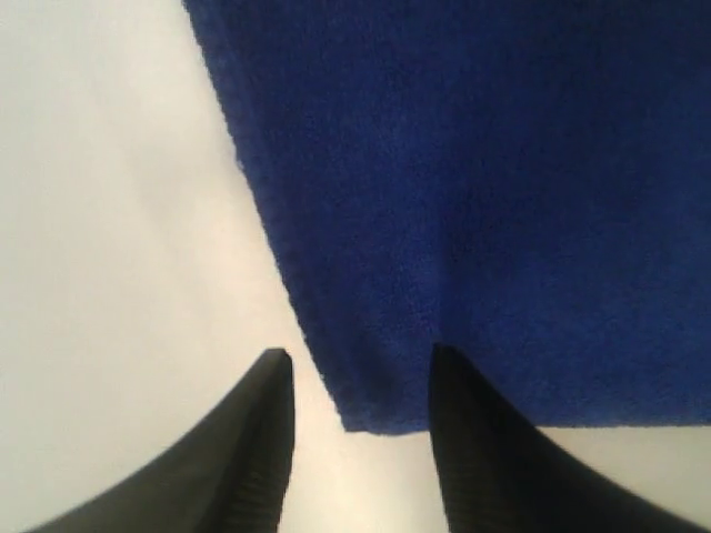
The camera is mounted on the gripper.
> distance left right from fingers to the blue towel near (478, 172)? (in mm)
right: 26
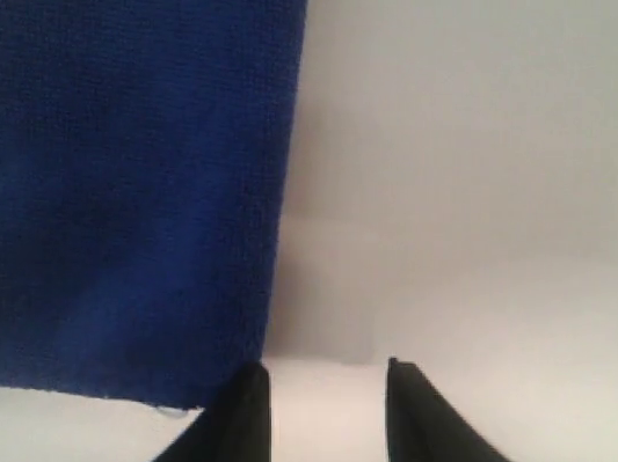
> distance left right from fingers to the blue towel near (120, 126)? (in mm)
left: 43
